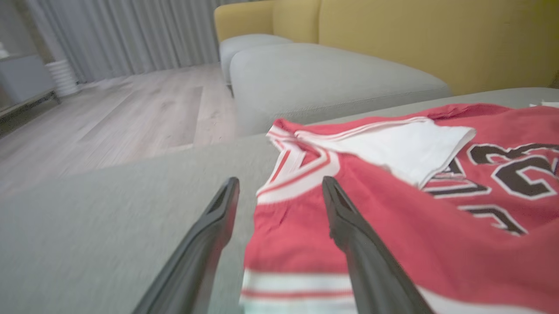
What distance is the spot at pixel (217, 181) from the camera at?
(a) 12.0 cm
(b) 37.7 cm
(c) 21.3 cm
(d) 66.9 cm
c
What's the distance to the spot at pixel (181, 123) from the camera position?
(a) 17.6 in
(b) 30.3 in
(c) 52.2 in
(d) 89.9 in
c
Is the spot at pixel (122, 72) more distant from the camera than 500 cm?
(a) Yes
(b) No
b
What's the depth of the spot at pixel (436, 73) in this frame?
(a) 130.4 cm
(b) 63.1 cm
b
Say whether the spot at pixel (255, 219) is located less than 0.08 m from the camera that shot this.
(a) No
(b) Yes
a
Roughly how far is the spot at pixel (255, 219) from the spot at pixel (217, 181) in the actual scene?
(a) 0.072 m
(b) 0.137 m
a
